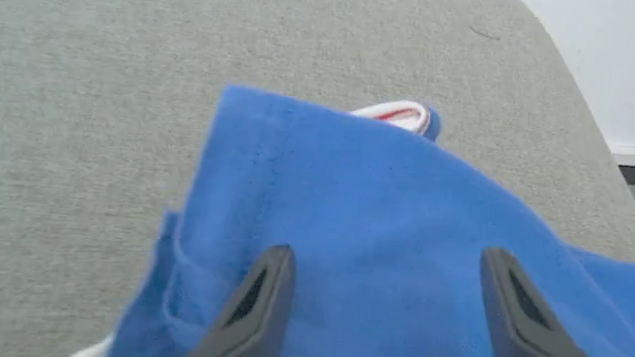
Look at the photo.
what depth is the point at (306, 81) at about 0.238 m
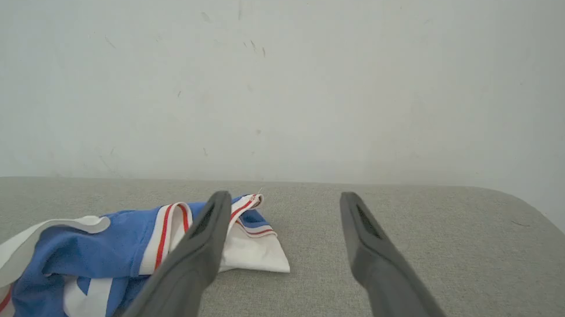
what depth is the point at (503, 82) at about 0.477 m
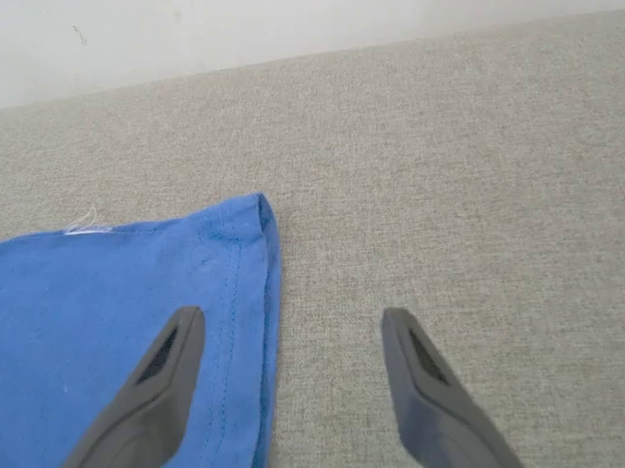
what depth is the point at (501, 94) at about 0.266 m
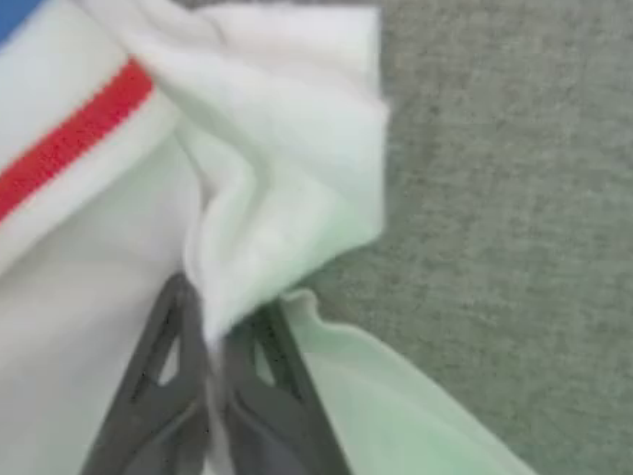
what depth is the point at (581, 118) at about 0.090 m
